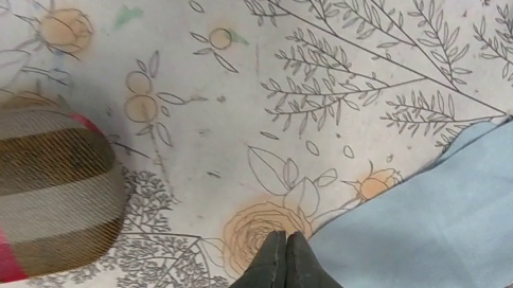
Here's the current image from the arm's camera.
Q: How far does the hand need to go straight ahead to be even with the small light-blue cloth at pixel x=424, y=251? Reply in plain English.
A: 3.0 cm ahead.
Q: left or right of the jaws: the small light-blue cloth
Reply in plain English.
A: I'd say right.
